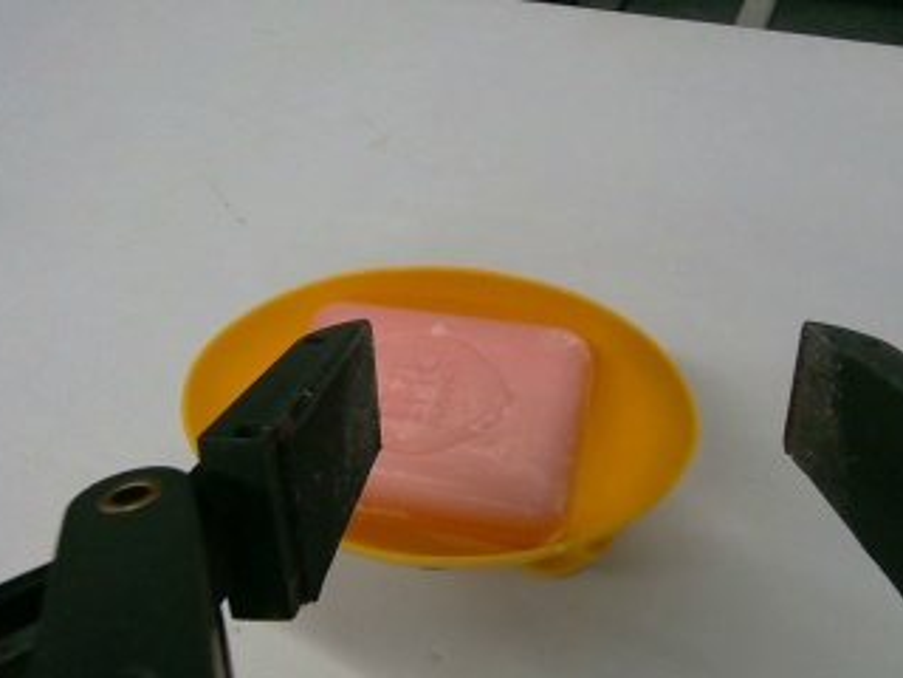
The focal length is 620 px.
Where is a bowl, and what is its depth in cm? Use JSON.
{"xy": [639, 433], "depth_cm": 15.0}
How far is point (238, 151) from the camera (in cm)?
28.9
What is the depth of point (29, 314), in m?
0.249
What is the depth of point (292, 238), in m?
0.256
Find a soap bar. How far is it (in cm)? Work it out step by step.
Location: (481, 377)
Edges: (429, 528), (455, 317)
Span in pixels = sqrt((455 - 429)^2 + (528 - 317)^2) = 213 px
Real span: about 5.2 cm
Distance = focal length * real span / span in pixels = 620 * 5.2 / 213 = 15.1 cm
